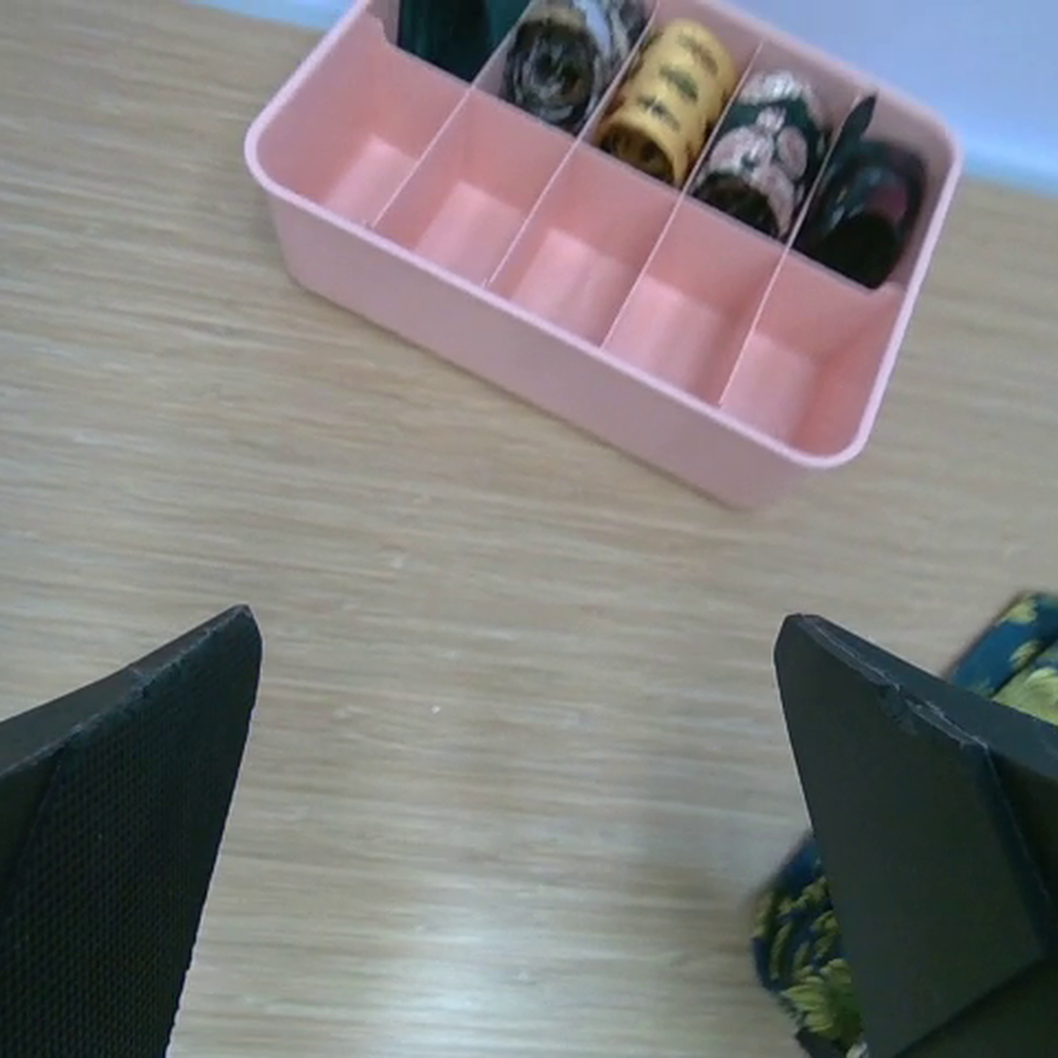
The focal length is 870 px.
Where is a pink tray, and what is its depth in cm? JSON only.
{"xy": [682, 336], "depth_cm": 47.9}
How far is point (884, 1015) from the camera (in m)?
0.11
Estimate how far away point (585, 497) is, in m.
0.44
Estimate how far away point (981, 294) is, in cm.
53.6
